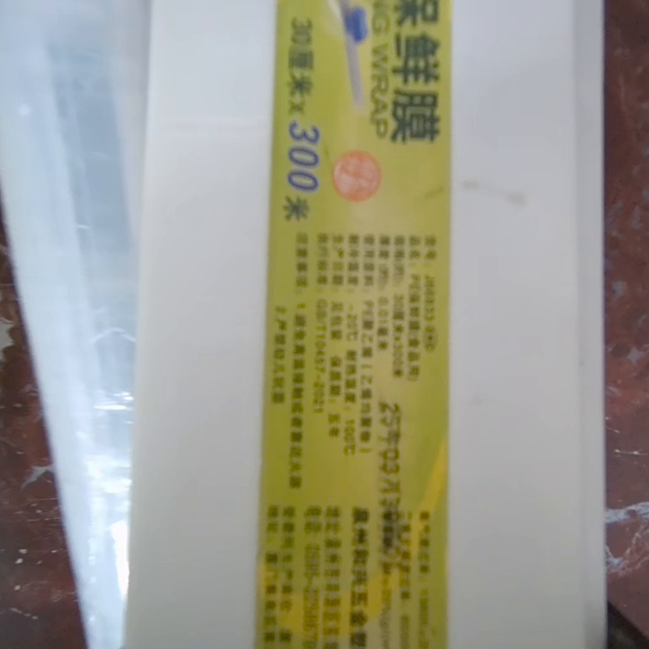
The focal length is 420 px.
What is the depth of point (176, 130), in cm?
6.9
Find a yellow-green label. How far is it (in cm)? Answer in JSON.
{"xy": [354, 521], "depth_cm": 6.7}
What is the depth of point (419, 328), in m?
0.07
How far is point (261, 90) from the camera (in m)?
0.07
